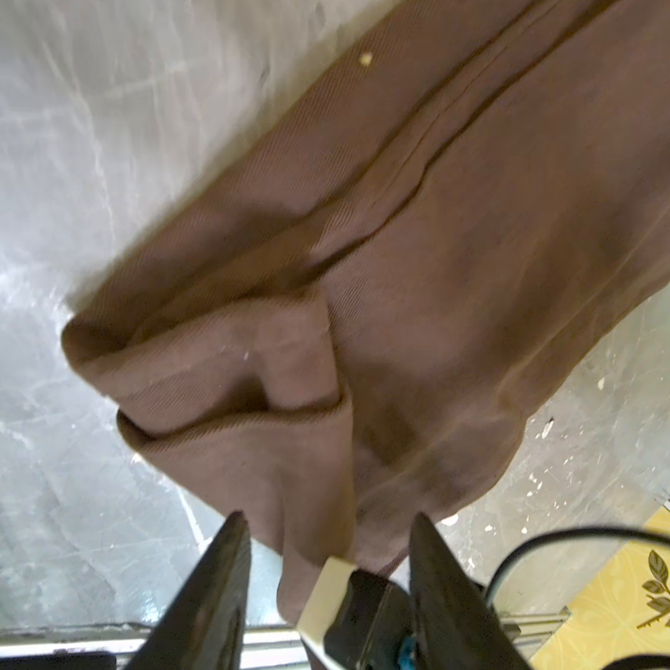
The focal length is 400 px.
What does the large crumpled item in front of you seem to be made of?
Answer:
Woven fabric
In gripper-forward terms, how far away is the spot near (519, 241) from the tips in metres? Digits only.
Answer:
0.126
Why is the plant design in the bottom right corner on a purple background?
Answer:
The background of the plant design is yellow, not purple.
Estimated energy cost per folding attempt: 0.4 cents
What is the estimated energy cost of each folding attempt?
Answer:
0.4 cents
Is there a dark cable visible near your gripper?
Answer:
Yes, there is.
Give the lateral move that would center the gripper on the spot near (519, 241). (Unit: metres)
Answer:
right by 0.096
